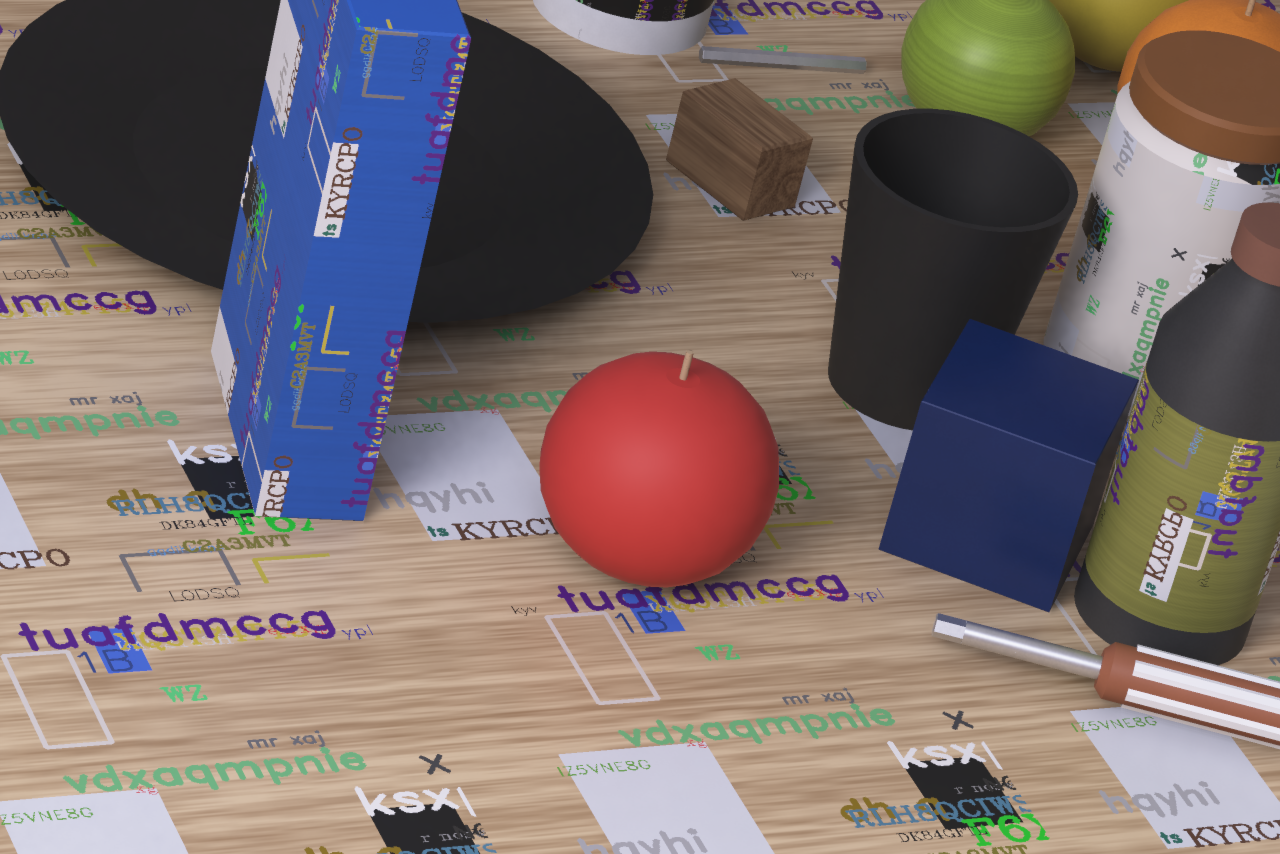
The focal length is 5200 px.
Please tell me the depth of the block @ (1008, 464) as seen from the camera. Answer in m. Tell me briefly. It's 1.70 m away.
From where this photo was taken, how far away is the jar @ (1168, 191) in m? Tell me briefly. The depth is 1.78 m.
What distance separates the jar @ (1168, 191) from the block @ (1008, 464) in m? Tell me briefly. About 0.14 m.
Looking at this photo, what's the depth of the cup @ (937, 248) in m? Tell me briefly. The depth is 1.75 m.
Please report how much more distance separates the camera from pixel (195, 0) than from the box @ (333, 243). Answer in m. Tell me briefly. 0.30 m more distance.
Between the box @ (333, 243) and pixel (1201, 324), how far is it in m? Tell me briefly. Just about 0.28 m.
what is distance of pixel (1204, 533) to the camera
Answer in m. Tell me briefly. Maybe 1.68 m.
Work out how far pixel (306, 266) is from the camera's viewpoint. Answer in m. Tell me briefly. Estimated at 1.62 m.
